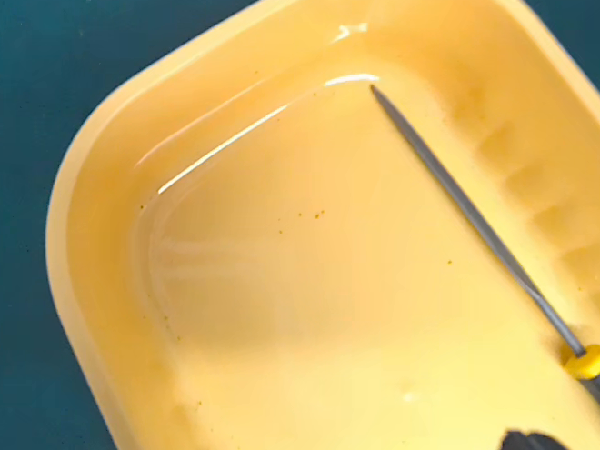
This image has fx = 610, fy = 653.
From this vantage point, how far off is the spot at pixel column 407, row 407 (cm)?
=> 22.9
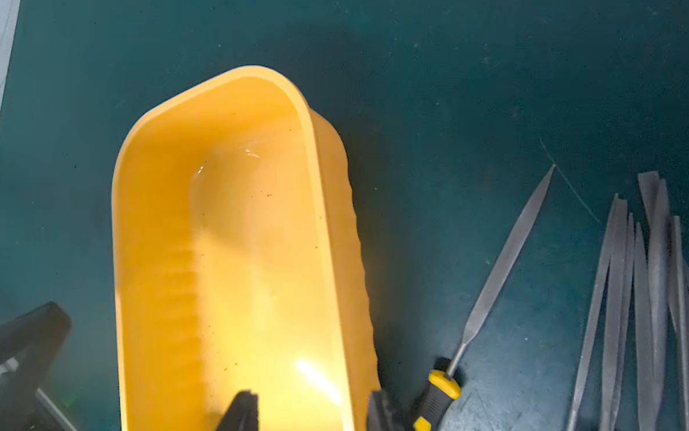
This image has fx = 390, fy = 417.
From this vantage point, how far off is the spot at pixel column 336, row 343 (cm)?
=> 18.2
